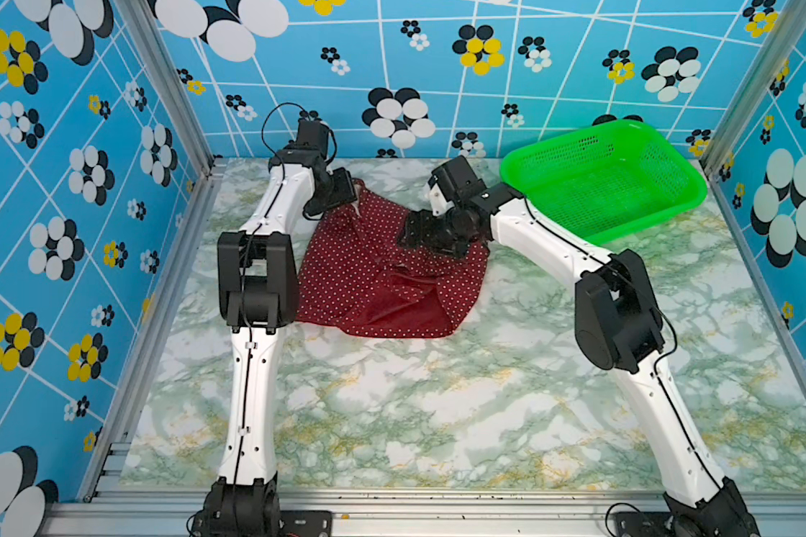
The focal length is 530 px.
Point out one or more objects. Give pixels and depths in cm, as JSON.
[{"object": "green plastic basket", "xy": [604, 181], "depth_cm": 118.6}]
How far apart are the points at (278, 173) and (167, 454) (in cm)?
47.8
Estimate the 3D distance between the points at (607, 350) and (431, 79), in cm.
67.7
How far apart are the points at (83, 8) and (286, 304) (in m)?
0.58
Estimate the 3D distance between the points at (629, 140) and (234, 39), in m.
0.85
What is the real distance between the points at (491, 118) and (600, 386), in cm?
59.6
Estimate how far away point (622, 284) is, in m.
0.68
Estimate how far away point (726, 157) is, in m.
1.21
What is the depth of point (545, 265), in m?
0.70
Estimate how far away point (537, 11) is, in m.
0.99
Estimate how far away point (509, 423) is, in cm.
85.9
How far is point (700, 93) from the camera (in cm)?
111.9
